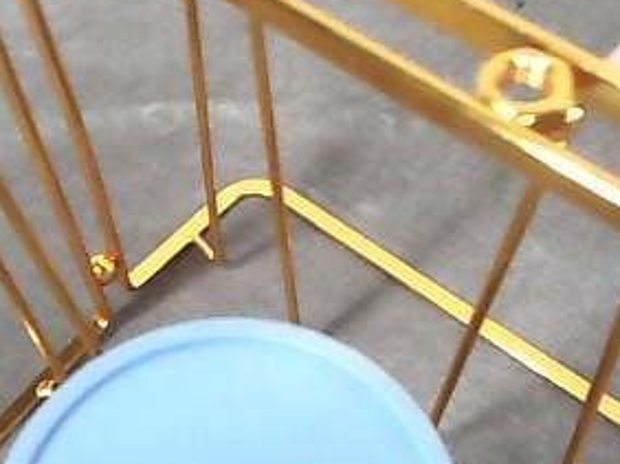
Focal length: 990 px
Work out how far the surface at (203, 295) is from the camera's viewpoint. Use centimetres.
29.5 centimetres.

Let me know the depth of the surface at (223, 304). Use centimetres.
29.3 centimetres.

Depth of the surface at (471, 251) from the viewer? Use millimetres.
299 millimetres.

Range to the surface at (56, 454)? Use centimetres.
11.7 centimetres.

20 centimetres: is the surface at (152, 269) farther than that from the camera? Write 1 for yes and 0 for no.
1

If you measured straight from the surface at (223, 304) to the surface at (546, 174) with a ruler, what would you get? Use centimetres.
19.5 centimetres.

